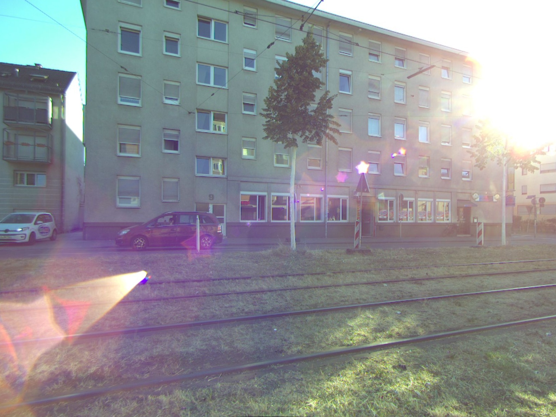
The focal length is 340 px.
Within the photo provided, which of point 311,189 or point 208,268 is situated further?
point 311,189

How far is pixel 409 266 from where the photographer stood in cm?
950

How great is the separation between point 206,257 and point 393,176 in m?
20.4

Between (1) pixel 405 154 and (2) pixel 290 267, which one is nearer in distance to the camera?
(2) pixel 290 267

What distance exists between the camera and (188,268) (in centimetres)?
841

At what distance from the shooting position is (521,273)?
8781 mm

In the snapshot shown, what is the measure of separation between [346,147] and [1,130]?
2793cm

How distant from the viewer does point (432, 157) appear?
2831 centimetres

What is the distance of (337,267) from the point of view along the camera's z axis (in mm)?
9293

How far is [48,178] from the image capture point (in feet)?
96.6

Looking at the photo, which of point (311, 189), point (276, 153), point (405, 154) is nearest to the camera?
point (311, 189)

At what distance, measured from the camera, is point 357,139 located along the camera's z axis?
82.8ft

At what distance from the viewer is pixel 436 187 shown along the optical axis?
1119 inches

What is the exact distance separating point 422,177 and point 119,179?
22.3 m

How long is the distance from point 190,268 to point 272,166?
47.7 ft

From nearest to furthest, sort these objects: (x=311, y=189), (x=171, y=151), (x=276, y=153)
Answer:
(x=171, y=151) → (x=311, y=189) → (x=276, y=153)

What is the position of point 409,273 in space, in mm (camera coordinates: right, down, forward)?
(3180, 1515, 8370)

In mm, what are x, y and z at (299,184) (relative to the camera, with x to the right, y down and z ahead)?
(1403, -1575, 23158)

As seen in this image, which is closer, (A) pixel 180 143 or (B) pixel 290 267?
(B) pixel 290 267

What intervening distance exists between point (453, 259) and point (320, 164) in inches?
541

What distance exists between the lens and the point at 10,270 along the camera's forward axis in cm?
726

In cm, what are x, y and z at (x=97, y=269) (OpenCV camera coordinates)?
(-416, 136, 780)

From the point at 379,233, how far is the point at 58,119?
28832mm
